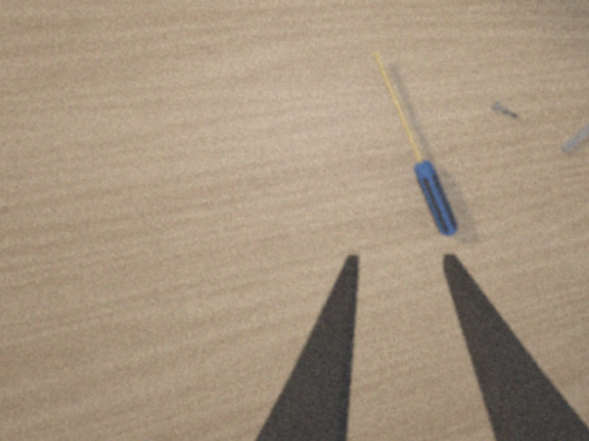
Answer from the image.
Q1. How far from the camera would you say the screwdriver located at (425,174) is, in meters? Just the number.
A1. 0.251

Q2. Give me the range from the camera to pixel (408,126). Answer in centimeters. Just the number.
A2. 25.6

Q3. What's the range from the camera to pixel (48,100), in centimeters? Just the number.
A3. 24.2

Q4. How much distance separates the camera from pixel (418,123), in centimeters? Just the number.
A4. 25.6

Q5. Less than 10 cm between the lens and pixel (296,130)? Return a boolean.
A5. false

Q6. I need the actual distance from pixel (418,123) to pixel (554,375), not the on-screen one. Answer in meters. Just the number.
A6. 0.258

